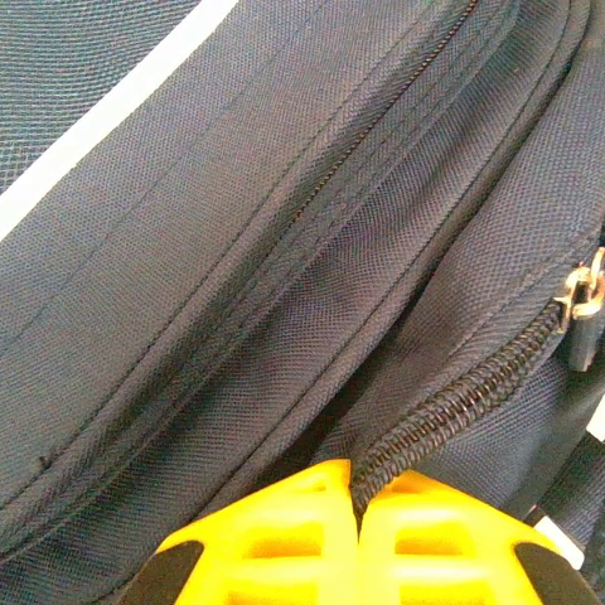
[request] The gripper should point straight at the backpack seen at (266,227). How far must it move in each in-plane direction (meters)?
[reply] left: 0.020 meters, then up: 0.040 meters
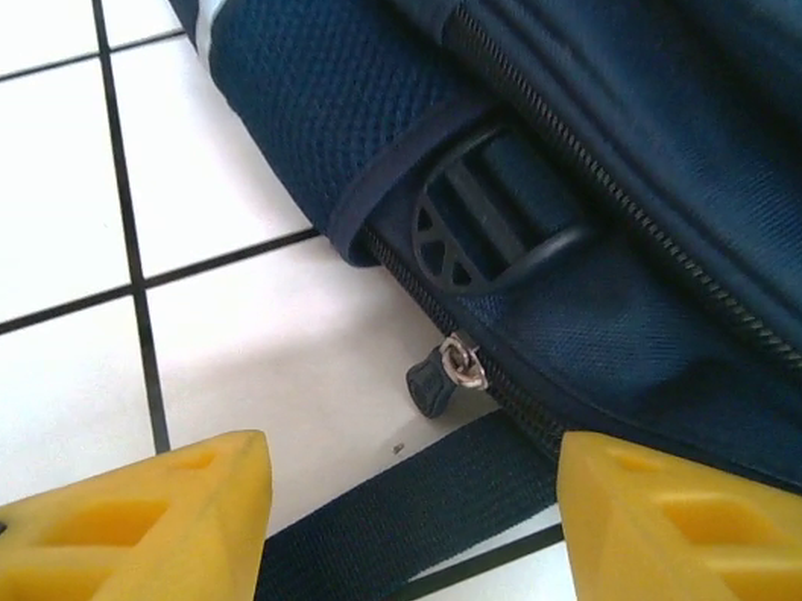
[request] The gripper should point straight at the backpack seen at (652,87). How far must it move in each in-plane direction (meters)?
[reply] right: 0.041 meters, then up: 0.050 meters
